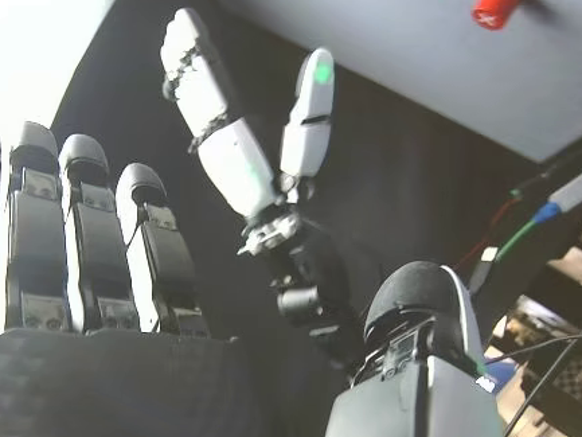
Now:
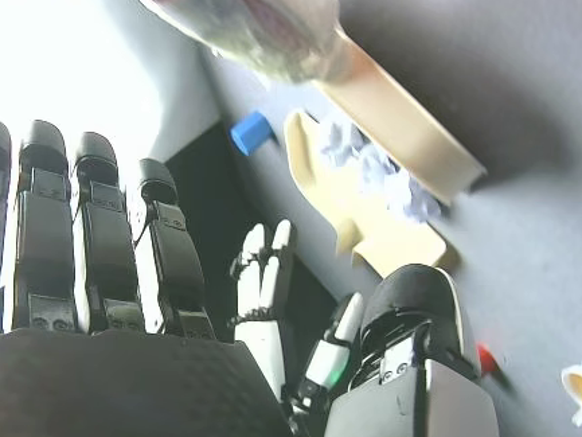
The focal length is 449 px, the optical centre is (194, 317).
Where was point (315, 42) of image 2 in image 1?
out of view
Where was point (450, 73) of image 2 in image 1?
out of view
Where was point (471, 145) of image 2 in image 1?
out of view
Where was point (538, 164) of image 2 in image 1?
out of view
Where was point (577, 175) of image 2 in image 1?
out of view
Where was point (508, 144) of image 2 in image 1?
out of view
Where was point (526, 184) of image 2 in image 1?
out of view
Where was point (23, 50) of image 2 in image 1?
out of view
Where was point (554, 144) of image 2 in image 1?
out of view
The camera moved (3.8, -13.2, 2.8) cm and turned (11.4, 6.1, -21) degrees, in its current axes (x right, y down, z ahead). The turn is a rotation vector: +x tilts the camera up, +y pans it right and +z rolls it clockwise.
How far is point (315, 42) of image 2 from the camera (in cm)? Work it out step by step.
In image 1: out of view, so can't triangulate
Depth: about 15.6 cm
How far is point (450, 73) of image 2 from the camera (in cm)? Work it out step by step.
In image 1: out of view, so can't triangulate
Depth: about 21.9 cm
